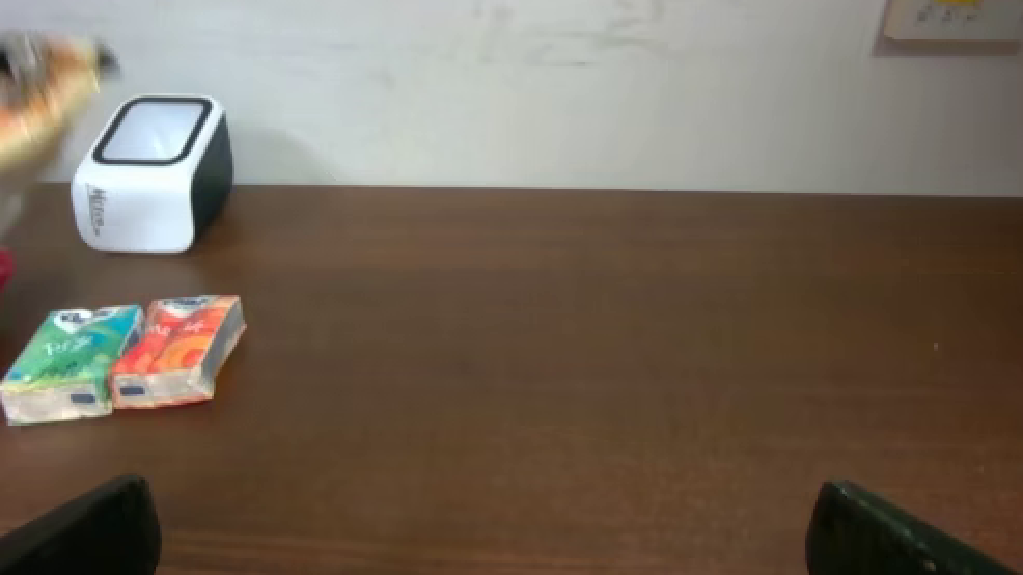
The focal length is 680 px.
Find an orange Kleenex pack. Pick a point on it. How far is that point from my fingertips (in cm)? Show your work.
Where the fingertips would meet: pixel (478, 512), depth: about 9.5 cm
Orange Kleenex pack: pixel (164, 372), depth: about 34.9 cm
Forward = object depth - fingertip depth = 34.9 - 9.5 = 25.4 cm
Right of the fingertips: about -16.4 cm
Down from the fingertips: about 2.1 cm
Total distance = sqrt(forward^2 + right^2 + down^2) = sqrt(25.4^2 + (-16.4)^2 + 2.1^2) = 30.3 cm
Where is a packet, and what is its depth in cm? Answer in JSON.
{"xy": [54, 385], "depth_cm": 34.1}
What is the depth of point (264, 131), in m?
0.613
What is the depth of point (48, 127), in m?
0.307
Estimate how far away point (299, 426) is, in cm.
35.2
